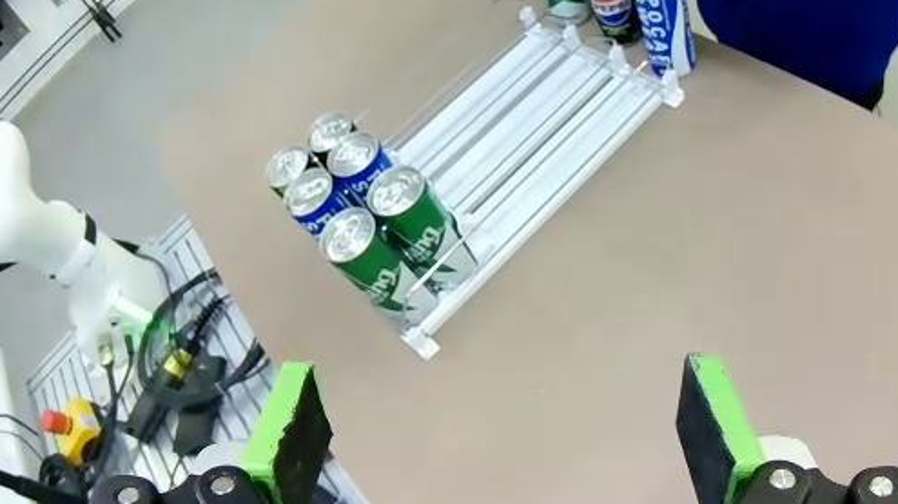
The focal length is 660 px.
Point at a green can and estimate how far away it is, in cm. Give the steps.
Pixel: (352, 243)
Edges: (359, 287), (396, 250)
Span in pixels = √((396 - 359)² + (287 - 250)²) = 52 px
Physical span ≈ 4.5 cm
Distance = focal length · physical span / span in pixels = 660 · 4.5 / 52 = 57.1 cm
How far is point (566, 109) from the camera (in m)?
0.723
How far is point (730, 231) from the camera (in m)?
0.578
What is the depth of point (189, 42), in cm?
306.6
